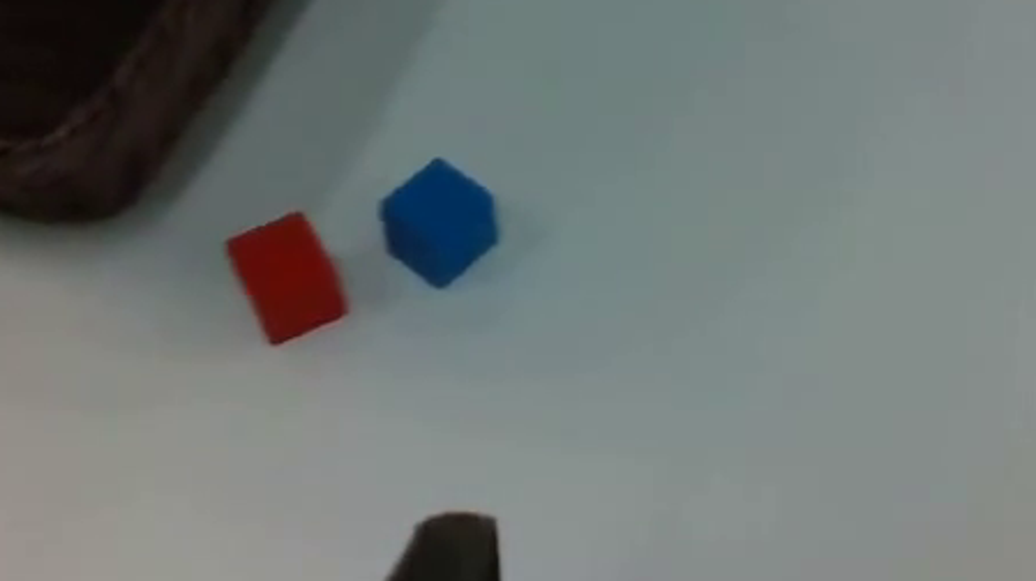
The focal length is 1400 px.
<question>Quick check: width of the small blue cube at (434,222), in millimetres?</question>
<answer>approximately 40 millimetres</answer>
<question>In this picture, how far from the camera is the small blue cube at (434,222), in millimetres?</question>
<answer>approximately 476 millimetres</answer>
